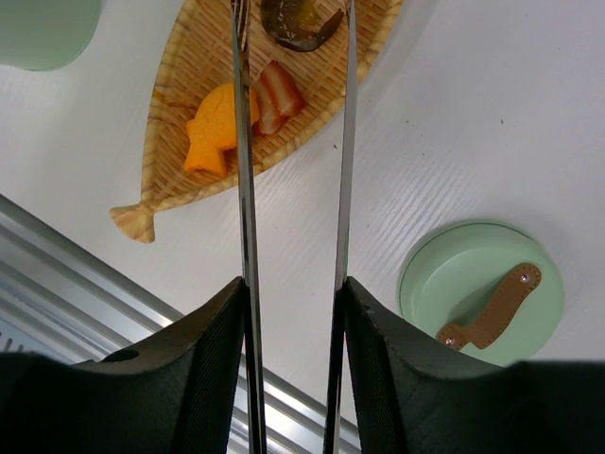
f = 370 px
Query: teleop check: sideways distance from claw to the food at [286, 19]?
Result: Left by 0.5 centimeters
Query: Fingertips to the leaf-shaped dish at [196, 63], what's the distance?
Result: 15.8 centimeters
Query: What's the approach distance from the fingertips to the food at [286, 19]?
Result: 16.1 centimeters
